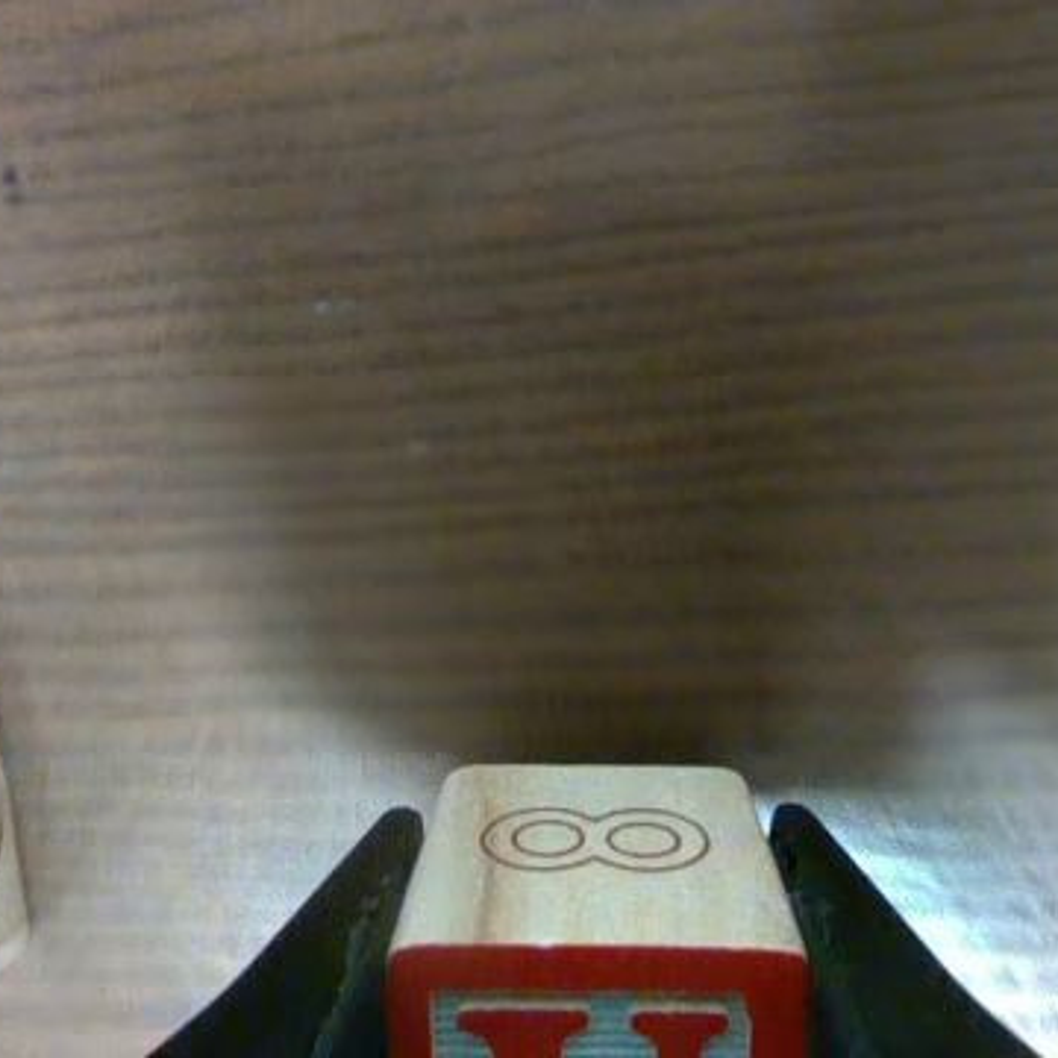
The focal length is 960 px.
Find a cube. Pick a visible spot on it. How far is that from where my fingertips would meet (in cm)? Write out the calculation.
Where the fingertips would meet: at (564, 867), depth ≈ 9.5 cm
Cube: at (598, 938), depth ≈ 6.9 cm
Forward = object depth - fingertip depth = 6.9 - 9.5 = -2.6 cm
Right of the fingertips ≈ 0.3 cm
Down from the fingertips ≈ -0.4 cm
Straight-line distance = √(forward² + right² + down²) = √((-2.6)² + 0.3² + (-0.4)²) = 2.6 cm
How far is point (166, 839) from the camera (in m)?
0.117
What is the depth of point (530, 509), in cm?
10.4
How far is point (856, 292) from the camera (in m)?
0.095
